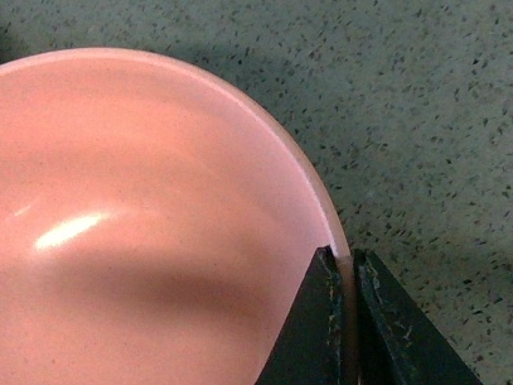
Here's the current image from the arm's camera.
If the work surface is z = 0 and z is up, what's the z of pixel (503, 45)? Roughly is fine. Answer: Its height is 0.00 m.
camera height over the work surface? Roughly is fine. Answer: It's 0.16 m up.
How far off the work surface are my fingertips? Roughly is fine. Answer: The drop is 0.06 m.
